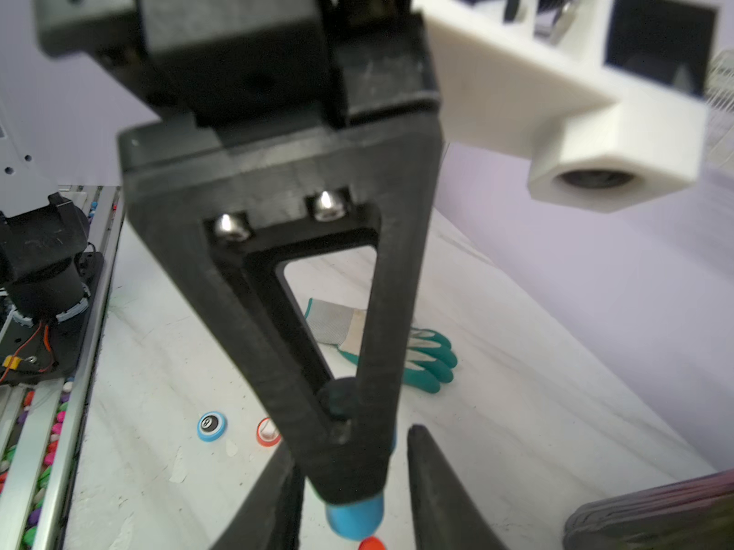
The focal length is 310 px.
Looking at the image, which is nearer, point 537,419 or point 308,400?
point 308,400

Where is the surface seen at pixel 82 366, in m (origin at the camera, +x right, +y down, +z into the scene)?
(-0.317, 0.095, 0.331)

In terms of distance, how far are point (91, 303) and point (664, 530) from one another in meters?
0.615

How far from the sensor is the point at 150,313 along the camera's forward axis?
39.9 centimetres

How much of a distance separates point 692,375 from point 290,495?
2.052ft

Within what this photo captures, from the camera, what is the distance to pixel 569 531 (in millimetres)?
320

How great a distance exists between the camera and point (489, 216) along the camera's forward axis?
0.738 m

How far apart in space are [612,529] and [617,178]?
0.334 m

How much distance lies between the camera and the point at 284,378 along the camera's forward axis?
0.220 ft

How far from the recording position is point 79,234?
0.319 metres

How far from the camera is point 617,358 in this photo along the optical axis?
539mm

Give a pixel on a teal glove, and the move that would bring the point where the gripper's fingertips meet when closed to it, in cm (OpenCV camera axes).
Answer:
[427, 358], offset (8.6, 5.6, 33.1)

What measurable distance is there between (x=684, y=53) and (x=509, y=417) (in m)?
0.426

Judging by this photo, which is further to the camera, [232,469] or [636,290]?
[636,290]

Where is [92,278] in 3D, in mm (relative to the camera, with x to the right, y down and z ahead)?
(-378, 5, 407)

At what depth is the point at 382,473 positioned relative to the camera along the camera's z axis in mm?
71

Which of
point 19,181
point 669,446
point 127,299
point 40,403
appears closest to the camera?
point 19,181

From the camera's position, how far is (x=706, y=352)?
1.479 ft
